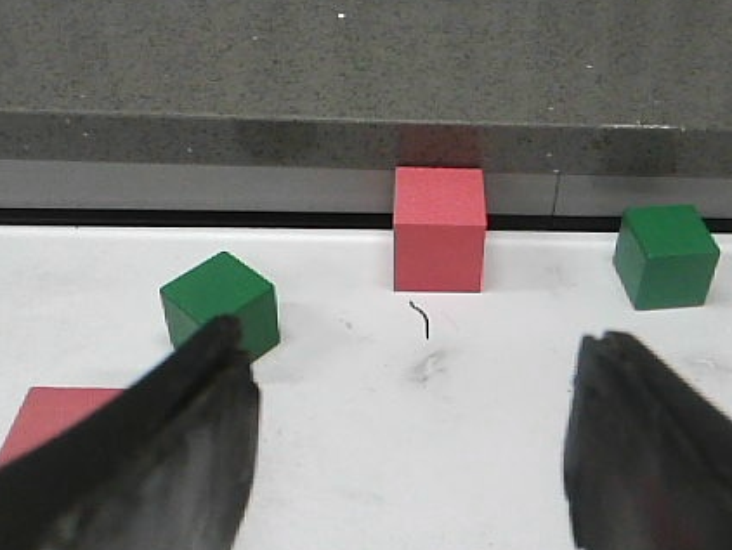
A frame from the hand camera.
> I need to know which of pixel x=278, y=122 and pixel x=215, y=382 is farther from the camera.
pixel x=278, y=122
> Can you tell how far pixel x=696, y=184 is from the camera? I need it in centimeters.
about 58.8 cm
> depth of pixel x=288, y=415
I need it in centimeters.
about 50.5 cm
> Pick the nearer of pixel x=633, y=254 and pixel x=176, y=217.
pixel x=633, y=254
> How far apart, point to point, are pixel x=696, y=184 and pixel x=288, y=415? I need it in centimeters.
about 32.4 cm
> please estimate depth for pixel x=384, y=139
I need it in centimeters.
about 56.7 cm
